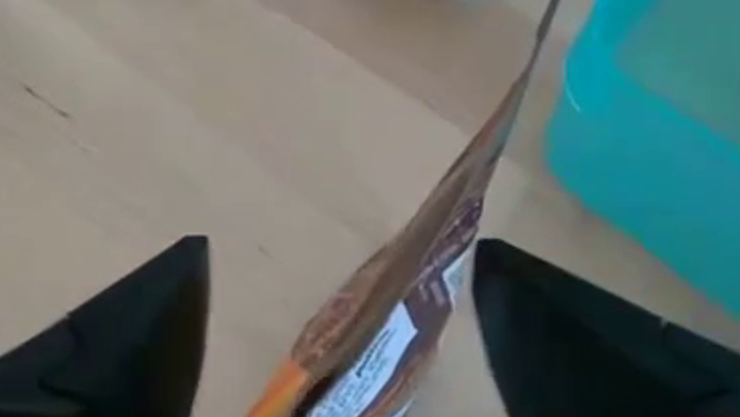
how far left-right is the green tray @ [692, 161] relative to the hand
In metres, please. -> Right by 0.08 metres
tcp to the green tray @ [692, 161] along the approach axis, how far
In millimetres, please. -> 35 millimetres
